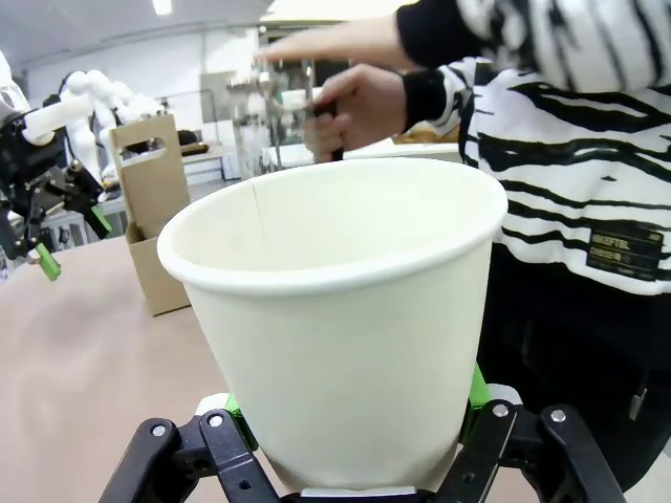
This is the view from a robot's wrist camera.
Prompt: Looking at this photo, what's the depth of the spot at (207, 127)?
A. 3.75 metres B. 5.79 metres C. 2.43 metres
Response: B

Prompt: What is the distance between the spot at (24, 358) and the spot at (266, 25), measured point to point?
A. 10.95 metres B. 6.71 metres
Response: B

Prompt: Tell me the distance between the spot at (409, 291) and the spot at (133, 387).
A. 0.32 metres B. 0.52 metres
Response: A

